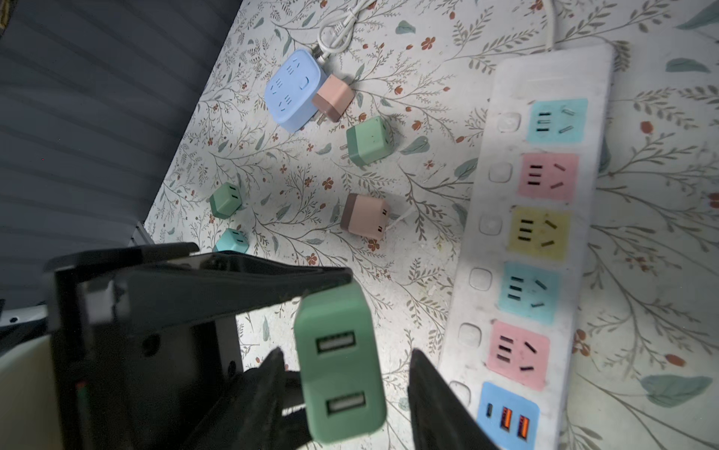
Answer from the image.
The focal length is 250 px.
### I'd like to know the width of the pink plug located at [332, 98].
about 44 millimetres

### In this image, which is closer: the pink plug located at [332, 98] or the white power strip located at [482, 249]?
the white power strip

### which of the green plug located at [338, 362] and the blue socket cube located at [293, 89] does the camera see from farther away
the blue socket cube

